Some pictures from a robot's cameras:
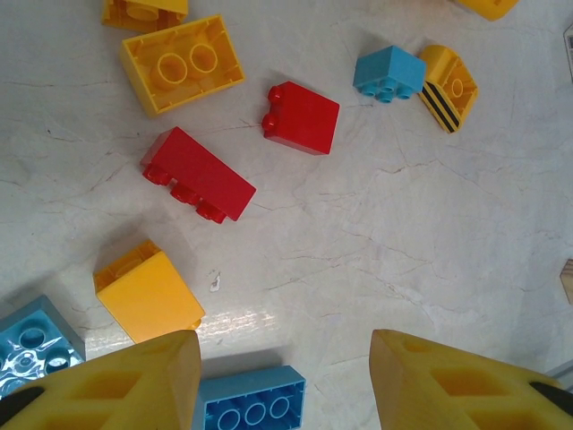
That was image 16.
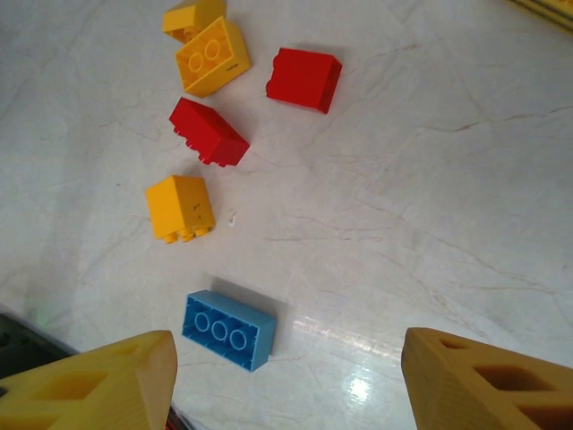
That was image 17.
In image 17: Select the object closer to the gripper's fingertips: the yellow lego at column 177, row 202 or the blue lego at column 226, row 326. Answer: the blue lego
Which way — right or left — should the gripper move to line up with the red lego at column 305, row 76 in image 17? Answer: right
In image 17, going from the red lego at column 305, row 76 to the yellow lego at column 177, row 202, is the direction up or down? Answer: down
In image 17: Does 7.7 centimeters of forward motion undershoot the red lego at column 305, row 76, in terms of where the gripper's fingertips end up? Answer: yes
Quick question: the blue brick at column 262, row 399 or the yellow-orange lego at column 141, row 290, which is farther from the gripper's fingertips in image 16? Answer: the blue brick
